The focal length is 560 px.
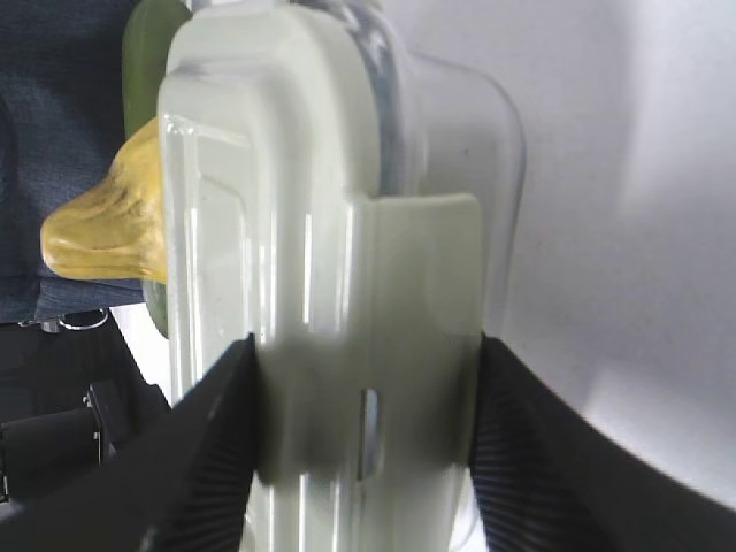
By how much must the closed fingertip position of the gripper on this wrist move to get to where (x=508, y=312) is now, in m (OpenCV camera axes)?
(0.035, -0.011, 0.019)

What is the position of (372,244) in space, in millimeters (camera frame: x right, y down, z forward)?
(0, -2, 86)

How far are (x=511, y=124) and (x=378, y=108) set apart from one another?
0.172 feet

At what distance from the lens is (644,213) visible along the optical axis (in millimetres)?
108

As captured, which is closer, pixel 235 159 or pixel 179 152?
pixel 235 159

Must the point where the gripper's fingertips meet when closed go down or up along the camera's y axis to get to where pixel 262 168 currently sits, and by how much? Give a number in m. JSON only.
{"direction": "up", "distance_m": 0.040}

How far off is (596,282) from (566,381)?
25mm

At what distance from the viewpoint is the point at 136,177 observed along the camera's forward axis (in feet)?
0.657

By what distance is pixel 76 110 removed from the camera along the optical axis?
0.984 feet

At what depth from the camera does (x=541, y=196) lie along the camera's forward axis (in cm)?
12.8

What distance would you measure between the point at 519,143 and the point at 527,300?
0.037 meters

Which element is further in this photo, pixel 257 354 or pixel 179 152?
pixel 179 152

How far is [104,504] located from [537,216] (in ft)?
0.331

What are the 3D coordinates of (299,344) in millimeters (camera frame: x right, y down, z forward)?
(-12, 16, 98)

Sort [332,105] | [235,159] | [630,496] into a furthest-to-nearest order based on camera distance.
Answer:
[235,159] > [332,105] > [630,496]

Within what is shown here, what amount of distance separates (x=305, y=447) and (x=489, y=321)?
0.060 metres

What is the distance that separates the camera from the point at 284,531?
109mm

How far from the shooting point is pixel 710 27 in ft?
0.310

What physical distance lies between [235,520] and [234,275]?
5.0 cm

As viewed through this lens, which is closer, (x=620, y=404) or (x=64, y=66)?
(x=620, y=404)

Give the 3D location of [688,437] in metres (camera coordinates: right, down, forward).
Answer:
(0.059, 0.034, 0.106)

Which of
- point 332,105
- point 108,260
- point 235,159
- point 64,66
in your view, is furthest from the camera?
point 64,66

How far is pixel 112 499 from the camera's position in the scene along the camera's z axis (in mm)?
65

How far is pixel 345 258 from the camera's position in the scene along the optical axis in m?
0.088

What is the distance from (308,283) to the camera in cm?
9.5

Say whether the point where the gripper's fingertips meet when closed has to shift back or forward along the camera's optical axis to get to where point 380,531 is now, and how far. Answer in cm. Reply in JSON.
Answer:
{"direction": "back", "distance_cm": 2.1}

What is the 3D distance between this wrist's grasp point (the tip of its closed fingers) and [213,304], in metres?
0.041
